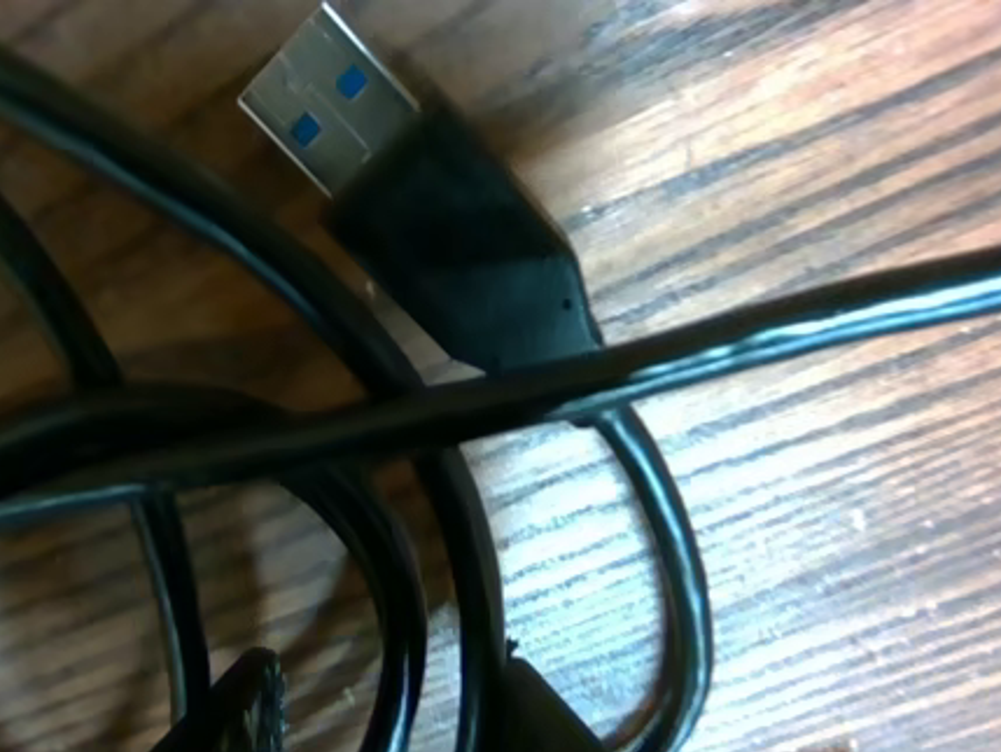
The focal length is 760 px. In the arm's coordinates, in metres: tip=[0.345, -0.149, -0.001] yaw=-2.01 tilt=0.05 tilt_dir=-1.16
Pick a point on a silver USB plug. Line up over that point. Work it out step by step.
Silver USB plug: at (327, 101)
Spot straight below the gripper: (386, 668)
Offset right in the picture ≈ -0.006 m
Offset up in the picture ≈ 0.068 m
Picture right, in the arm's axes = (cos(yaw), sin(yaw)) = (cos(-2.01), sin(-2.01)) = (-0.425, -0.905)
Picture up, in the arm's axes = (-sin(yaw), cos(yaw)) = (0.905, -0.425)
Move = offset right × picture right + offset up × picture up = -0.006 × (-0.425, -0.905) + 0.068 × (0.905, -0.425) = (0.064, -0.023) m
New position = tip + move = (0.345, -0.149) + (0.064, -0.023) = (0.409, -0.172) m
Length of the move = √(0.064² + (-0.023)²) = 0.068 m
Lined up before the move (within 0.02 m)? 0.068 ≥ 0.02, so no
